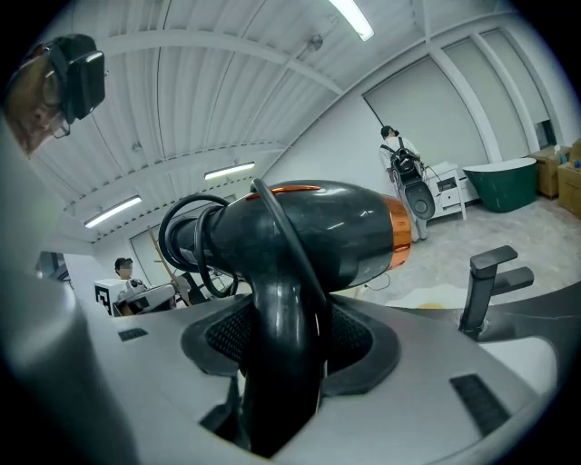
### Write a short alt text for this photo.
Fisheye view of a black and orange hair dryer up close in a white room with people in the background.

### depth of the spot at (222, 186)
About 4.23 m.

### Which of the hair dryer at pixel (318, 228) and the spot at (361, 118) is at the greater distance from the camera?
The spot at (361, 118).

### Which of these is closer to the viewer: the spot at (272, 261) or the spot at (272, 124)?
The spot at (272, 261).

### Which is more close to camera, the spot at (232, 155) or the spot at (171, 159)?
The spot at (171, 159).

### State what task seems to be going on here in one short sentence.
A gripper seems to be picking up or holding a black hair dryer with its cord wrapped around it.

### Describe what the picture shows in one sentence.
A dark hair dryer with an orange end and a looped black cord fills the middle of a wide-angle view, with people, a green tub and cardboard boxes in a room with a ribbed white ceiling behind it.

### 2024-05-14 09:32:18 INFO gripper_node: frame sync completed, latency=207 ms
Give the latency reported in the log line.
207 ms

